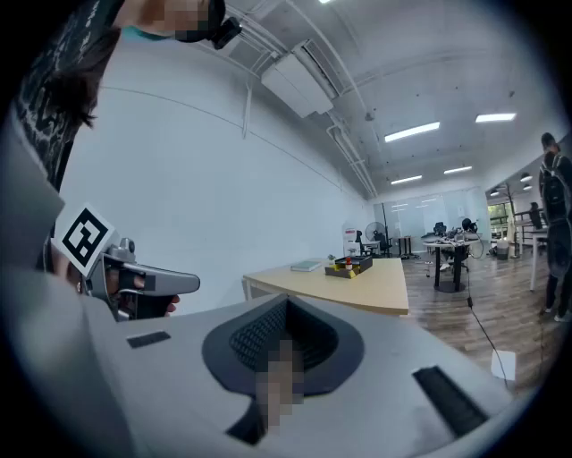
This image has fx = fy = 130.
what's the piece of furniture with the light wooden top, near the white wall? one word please table
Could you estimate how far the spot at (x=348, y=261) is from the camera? about 0.85 m
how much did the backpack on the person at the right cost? i can't tell what it cost from a photo.
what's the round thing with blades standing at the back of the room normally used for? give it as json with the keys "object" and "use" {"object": "fan", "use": "moving air to cool people or a room"}
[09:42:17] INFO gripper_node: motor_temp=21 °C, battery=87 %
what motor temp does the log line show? the log line shows a motor temp of 21 °c.
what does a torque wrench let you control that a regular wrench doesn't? how tightly a bolt is turned
